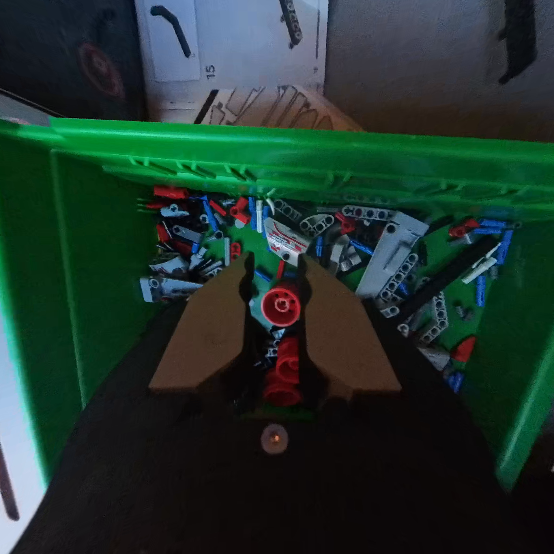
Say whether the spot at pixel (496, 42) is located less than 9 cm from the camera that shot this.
No.
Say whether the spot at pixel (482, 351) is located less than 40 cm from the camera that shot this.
Yes.
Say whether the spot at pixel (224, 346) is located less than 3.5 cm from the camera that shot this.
No.
